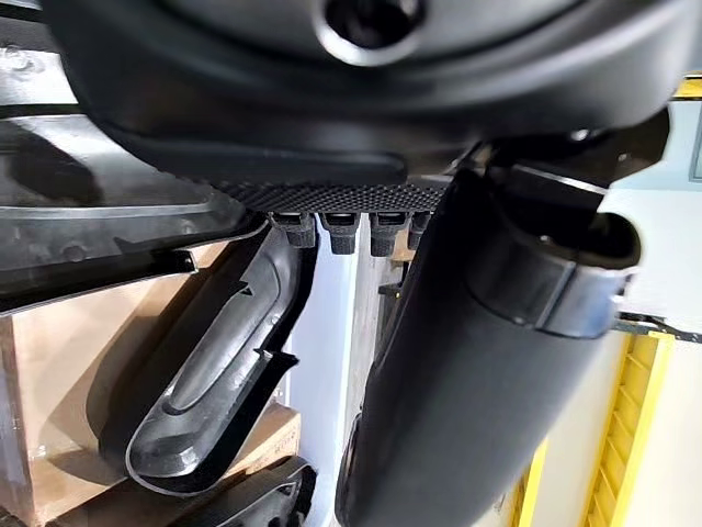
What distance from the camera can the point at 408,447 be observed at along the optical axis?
78 mm

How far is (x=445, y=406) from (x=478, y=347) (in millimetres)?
16

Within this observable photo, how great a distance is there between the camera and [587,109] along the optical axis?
4.7 centimetres

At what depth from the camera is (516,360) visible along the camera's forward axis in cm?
6.4

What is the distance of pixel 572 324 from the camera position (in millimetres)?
58

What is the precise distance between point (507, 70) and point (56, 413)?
32.2 cm

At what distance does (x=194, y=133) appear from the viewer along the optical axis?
0.05 m

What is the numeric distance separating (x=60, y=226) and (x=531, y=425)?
0.893 ft

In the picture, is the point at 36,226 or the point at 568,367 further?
the point at 36,226

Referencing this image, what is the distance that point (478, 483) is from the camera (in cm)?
8.0

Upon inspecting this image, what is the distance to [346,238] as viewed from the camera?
163 millimetres

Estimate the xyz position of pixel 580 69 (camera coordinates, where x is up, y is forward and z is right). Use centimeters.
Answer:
(2.7, 4.3, 2.7)

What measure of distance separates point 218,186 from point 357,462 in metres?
0.08

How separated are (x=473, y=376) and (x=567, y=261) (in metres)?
0.03

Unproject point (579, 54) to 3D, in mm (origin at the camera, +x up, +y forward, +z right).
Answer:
(28, 41, 26)

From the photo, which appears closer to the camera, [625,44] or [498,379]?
[625,44]

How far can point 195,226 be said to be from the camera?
0.910 feet

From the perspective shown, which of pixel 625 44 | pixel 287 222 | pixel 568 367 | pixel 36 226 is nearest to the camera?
pixel 625 44

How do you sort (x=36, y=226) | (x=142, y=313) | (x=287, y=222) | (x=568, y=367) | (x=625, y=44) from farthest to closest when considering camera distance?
(x=142, y=313) > (x=36, y=226) > (x=287, y=222) > (x=568, y=367) > (x=625, y=44)

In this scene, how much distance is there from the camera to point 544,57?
42 millimetres

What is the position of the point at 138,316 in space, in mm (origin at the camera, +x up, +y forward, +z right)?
(-31, 260, -179)

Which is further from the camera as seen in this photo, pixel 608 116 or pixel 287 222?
pixel 287 222
